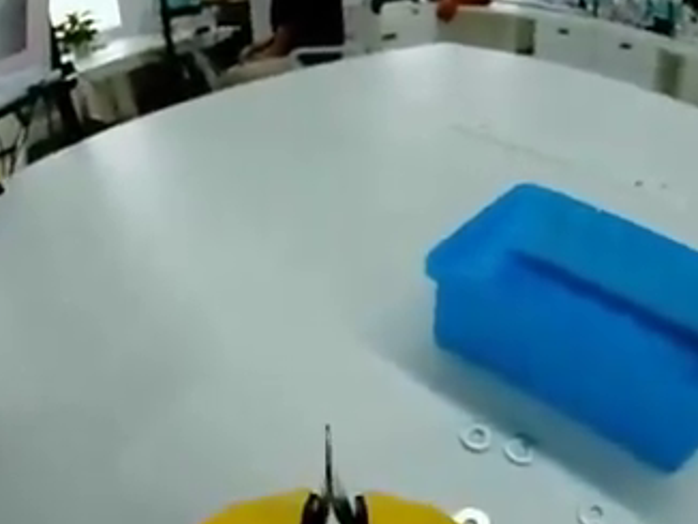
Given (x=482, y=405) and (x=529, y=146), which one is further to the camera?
(x=529, y=146)

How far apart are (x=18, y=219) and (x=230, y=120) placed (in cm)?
31.4

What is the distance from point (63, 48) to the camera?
7.639 ft

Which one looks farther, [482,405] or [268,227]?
[268,227]

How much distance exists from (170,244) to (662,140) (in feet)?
2.047

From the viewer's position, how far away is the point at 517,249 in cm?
28.4

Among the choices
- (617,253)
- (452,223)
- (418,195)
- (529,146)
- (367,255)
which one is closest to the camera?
(617,253)

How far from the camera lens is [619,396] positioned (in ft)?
0.539

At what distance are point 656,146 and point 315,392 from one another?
21.55 inches

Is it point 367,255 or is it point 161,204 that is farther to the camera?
point 161,204

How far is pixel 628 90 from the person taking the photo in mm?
735

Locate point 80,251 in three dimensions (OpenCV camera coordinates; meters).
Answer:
(-0.228, -0.010, 0.336)

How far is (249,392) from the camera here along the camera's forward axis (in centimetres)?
21.7

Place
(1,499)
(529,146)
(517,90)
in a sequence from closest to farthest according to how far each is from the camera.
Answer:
1. (1,499)
2. (529,146)
3. (517,90)

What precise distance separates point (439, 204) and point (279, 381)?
210 mm

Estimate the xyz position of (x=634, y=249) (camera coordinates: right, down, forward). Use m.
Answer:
(0.173, -0.009, 0.234)

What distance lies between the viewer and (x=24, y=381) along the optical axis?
0.720 ft

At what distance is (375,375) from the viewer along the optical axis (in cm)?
22.3

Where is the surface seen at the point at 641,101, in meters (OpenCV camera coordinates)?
(0.544, -0.299, 0.674)

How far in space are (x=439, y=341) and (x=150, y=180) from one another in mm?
354

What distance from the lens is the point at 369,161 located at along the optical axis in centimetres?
43.9

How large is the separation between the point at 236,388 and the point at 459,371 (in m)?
0.114

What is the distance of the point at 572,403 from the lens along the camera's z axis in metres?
0.187
